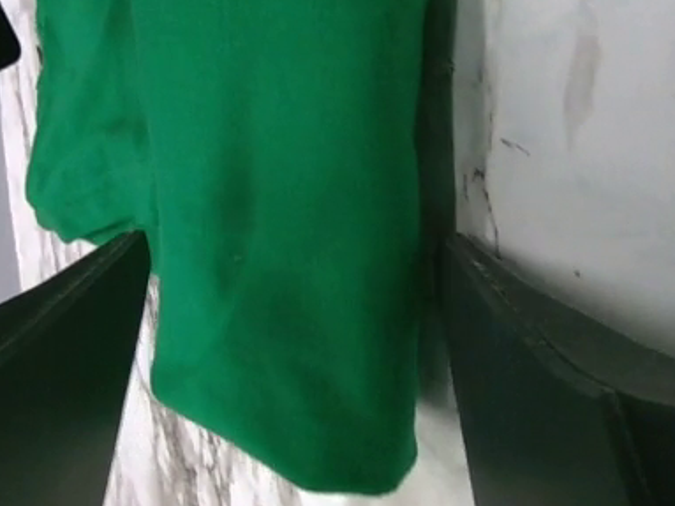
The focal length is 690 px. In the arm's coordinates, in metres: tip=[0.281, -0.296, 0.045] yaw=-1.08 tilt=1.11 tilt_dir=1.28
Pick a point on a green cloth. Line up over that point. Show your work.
Green cloth: pixel (231, 29)
Spot straight below the gripper: (294, 248)
Error right in the picture ~ -0.013 m
Error up in the picture ~ 0.046 m
Picture right, in the arm's axes = (cos(yaw), sin(yaw)) = (cos(-1.08), sin(-1.08)) = (0.471, -0.882)
Picture up, in the arm's axes = (-sin(yaw), cos(yaw)) = (0.882, 0.471)
Move = error right * picture right + error up * picture up = -0.013 * (0.471, -0.882) + 0.046 * (0.882, 0.471) = (0.034, 0.033) m
Goal = tip + move = (0.281, -0.296) + (0.034, 0.033) = (0.315, -0.263) m
Distance to move = sqrt(0.034**2 + 0.033**2) = 0.047 m
Lined up before the move (within 0.02 m)? 0.047 >= 0.02, so no
